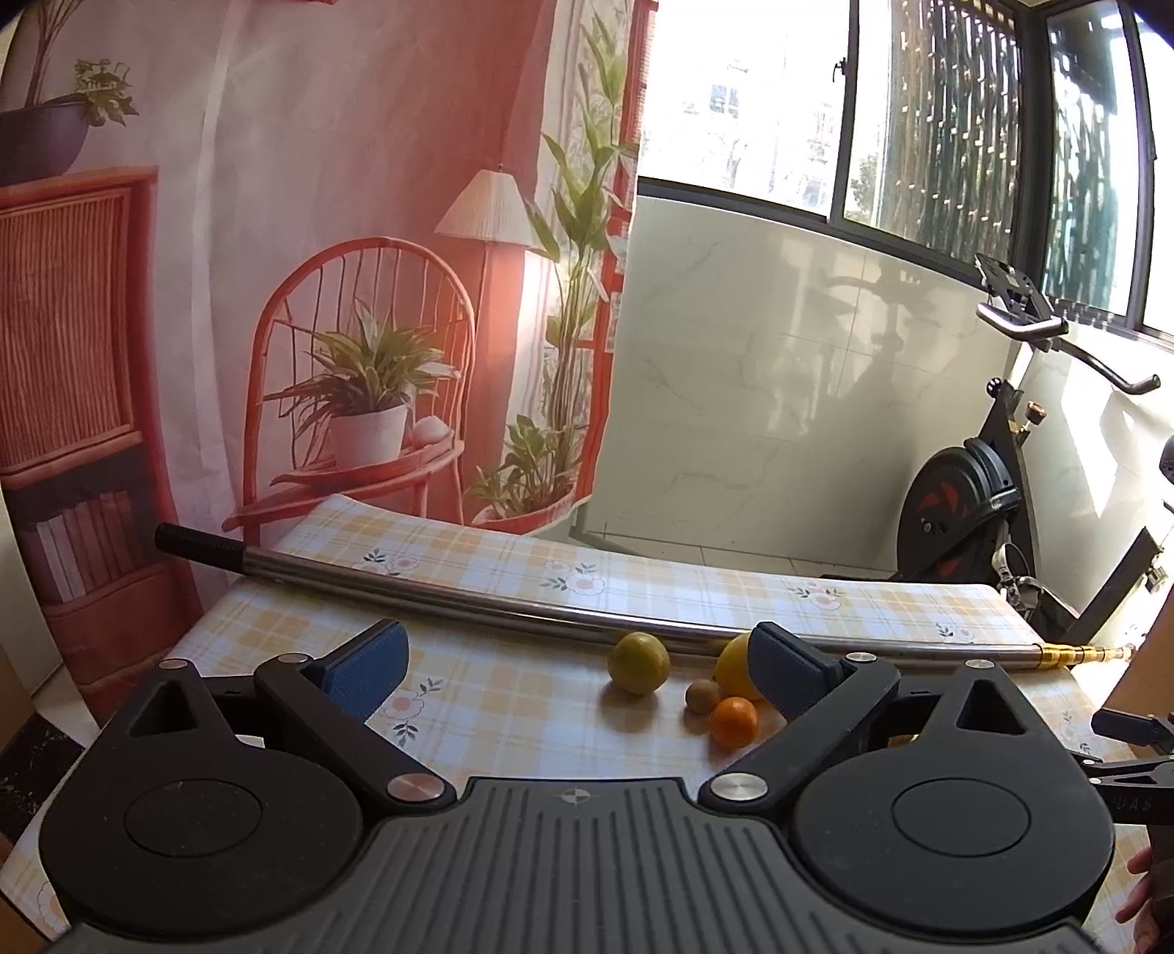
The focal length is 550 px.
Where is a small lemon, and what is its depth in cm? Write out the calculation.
Position in the image: (637, 664)
Opposite edges: (621, 688), (658, 639)
Size in the image = sqrt((658 - 621)**2 + (688 - 639)**2) = 61 px
True size ~ 4.5 cm
Distance from the camera = focal length * true size / size in the image = 550 * 4.5 / 61 = 40.6 cm
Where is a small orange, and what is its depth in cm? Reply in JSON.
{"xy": [735, 717], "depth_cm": 35.6}
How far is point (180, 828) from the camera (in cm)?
4.3
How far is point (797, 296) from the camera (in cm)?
135.3
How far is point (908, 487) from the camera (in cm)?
153.5
